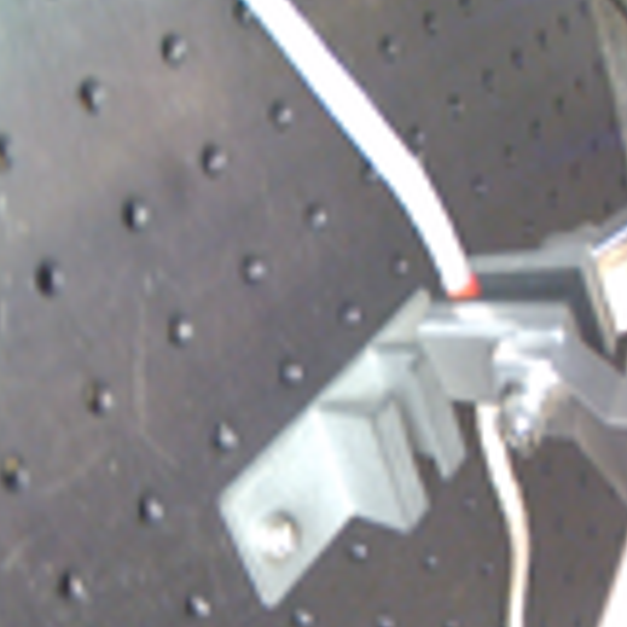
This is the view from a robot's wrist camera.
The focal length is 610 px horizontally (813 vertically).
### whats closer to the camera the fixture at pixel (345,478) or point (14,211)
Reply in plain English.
Point (14,211), I think.

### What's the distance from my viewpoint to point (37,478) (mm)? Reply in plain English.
129 millimetres from the camera.

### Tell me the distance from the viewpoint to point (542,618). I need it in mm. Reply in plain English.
Looks like 254 millimetres.

